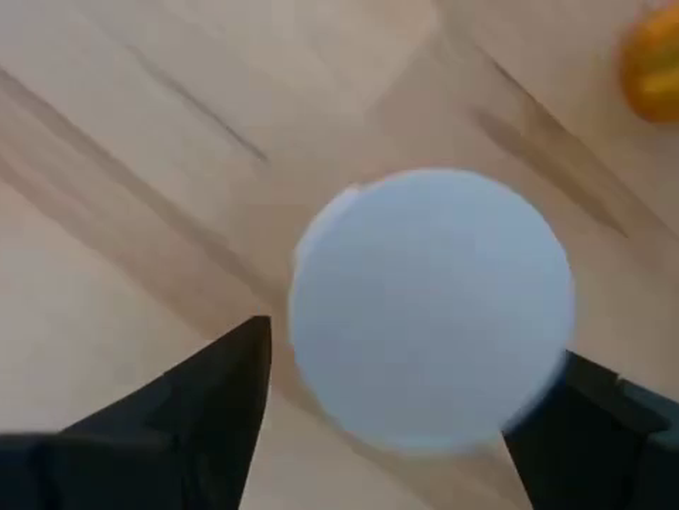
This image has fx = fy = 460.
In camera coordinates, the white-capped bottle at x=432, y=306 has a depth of 0.068 m.
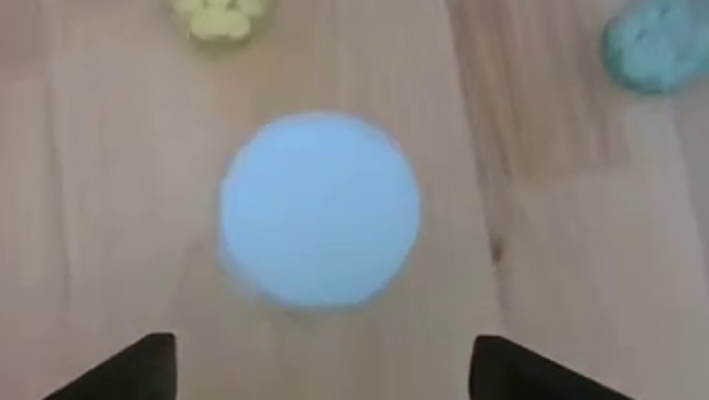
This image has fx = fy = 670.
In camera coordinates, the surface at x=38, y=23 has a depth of 0.151 m.
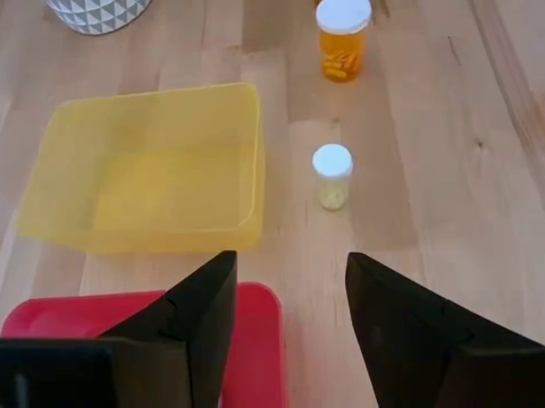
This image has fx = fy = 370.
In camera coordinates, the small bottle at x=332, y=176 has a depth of 0.255 m.
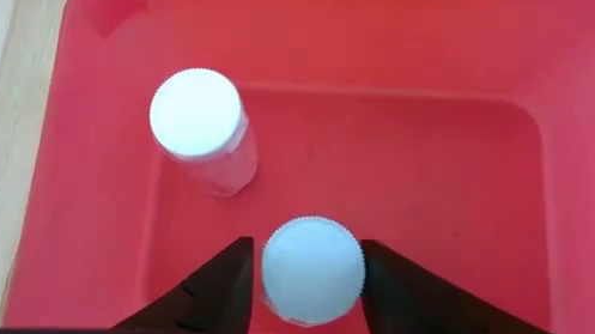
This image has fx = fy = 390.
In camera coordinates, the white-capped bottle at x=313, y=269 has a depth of 0.090 m.
